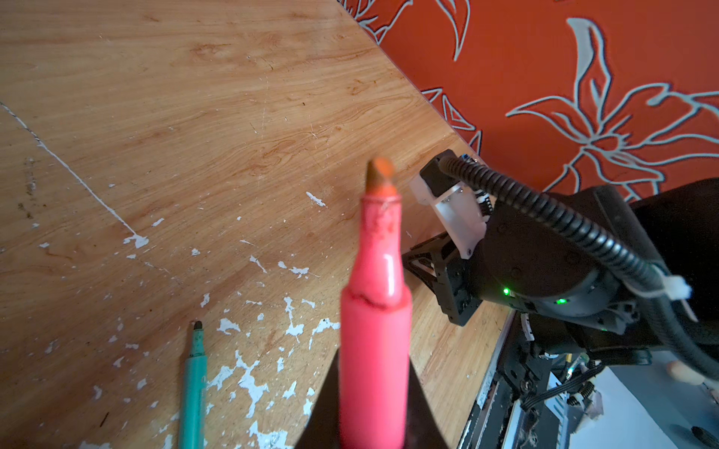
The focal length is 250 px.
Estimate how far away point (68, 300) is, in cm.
19.1
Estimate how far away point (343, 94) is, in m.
0.443
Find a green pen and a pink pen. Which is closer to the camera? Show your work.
Green pen: pixel (196, 363), depth ≈ 19.5 cm
Pink pen: pixel (375, 306), depth ≈ 4.7 cm
Comparison: 4.7 < 19.5
Closer: pink pen
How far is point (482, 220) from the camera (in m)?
0.236
